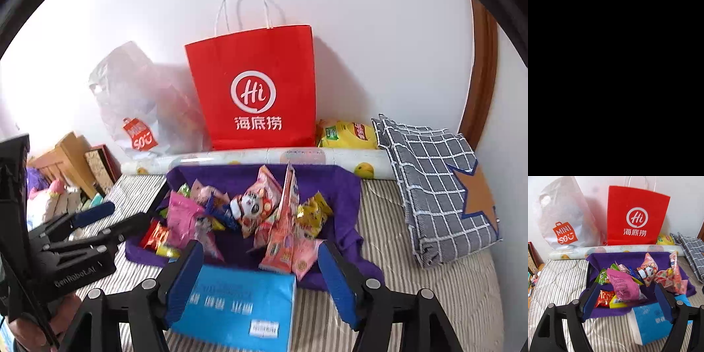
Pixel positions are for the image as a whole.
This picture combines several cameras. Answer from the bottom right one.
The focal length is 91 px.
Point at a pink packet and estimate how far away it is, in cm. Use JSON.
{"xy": [624, 285], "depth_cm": 20.6}
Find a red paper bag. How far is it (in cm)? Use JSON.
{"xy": [635, 216], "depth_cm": 31.8}
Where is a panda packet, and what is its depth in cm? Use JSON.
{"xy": [646, 273], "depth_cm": 27.3}
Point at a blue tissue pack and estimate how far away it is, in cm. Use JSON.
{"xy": [650, 320], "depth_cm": 14.9}
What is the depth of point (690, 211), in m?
0.418
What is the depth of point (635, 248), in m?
0.355
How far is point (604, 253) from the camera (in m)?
0.326
